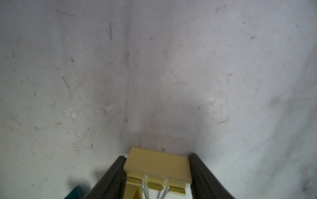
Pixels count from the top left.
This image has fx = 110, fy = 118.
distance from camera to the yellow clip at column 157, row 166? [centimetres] 8.1 centimetres from the camera.
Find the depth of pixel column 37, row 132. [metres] Somewhere near 0.112 metres.
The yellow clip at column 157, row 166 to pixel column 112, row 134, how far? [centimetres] roughly 4.8 centimetres
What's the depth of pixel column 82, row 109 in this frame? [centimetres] Around 9.7 centimetres.
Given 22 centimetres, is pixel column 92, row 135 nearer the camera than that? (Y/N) Y.
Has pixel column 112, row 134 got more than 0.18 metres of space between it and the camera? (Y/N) N.
